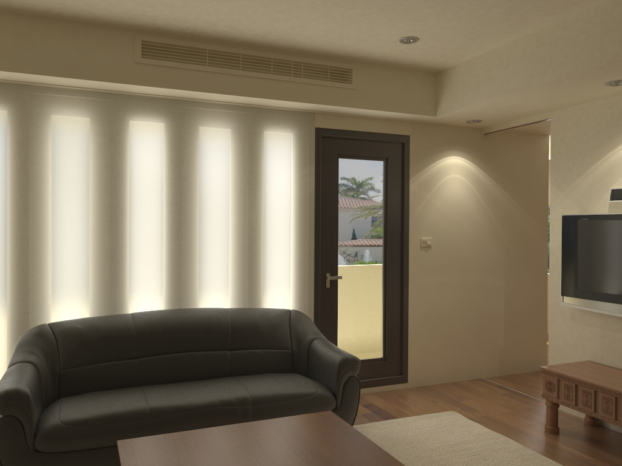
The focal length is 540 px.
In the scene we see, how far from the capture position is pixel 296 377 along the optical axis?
13.0 ft

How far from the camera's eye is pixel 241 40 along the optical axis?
415 cm

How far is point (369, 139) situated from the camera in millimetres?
5058

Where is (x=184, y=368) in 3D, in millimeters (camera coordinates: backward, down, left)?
(-3945, 994, 923)

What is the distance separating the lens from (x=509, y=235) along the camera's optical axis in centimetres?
574

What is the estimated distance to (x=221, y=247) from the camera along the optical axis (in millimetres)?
4503

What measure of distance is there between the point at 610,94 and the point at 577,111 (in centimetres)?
38

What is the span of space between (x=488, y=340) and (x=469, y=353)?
0.88 feet

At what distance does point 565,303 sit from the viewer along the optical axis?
4479mm

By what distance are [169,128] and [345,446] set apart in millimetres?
2843

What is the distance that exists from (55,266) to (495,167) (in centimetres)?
428

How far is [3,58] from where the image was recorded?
362 cm

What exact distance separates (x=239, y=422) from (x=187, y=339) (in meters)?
0.79

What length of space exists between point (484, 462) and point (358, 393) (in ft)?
3.08

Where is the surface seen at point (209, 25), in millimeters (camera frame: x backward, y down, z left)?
(-3845, -1481, 726)

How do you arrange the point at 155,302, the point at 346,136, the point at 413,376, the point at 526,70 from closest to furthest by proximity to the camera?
the point at 526,70 < the point at 155,302 < the point at 346,136 < the point at 413,376

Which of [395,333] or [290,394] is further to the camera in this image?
[395,333]

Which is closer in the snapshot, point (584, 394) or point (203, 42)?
point (584, 394)

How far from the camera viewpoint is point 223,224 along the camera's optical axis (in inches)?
177

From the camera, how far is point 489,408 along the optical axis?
4675 mm

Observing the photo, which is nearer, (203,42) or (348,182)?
(203,42)

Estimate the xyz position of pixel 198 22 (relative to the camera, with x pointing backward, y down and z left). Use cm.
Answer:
(-379, -148, 79)

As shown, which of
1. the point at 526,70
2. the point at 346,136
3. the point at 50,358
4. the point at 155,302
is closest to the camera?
the point at 50,358
